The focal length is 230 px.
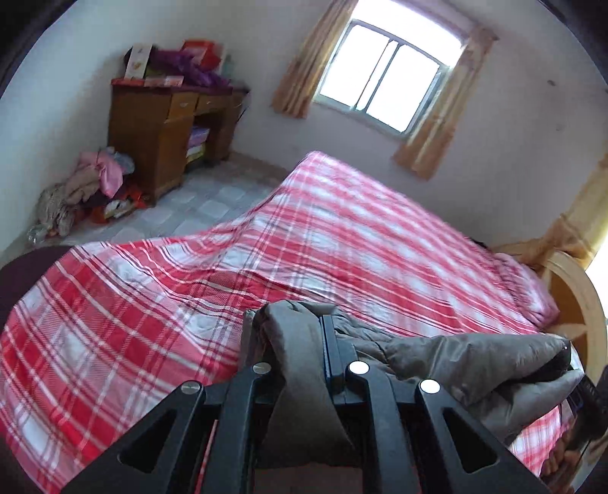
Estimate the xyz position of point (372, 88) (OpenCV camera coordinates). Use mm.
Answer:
(626, -1634, 1682)

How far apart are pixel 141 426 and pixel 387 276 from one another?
2.027 feet

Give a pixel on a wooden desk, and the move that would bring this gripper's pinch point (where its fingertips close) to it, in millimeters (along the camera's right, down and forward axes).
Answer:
[163, 125], offset (-810, -821, 864)

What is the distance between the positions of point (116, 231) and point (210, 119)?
122.7cm

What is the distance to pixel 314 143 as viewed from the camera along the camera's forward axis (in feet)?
6.758

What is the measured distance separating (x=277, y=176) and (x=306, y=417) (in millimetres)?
2388

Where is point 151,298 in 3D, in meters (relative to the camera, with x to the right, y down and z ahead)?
(-0.223, 0.052, 0.285)

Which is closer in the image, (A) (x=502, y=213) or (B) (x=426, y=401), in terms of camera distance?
(B) (x=426, y=401)

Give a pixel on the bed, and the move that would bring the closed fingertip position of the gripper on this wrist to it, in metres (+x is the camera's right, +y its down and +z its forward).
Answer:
(342, 236), offset (0.106, -0.111, 0.530)

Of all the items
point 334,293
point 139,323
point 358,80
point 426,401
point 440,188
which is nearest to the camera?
point 426,401

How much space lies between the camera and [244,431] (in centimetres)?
5.2

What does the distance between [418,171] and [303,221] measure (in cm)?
183.5

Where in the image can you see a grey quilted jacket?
(448,357)

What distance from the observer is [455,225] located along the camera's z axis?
2.193 m

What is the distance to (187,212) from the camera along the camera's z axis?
1379mm

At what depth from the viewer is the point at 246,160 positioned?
2.207 m

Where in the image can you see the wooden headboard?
(578, 300)

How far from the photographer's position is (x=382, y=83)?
1630mm

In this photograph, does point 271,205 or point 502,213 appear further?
point 502,213

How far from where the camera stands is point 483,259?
1.250 metres

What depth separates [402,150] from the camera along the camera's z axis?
189.5 centimetres
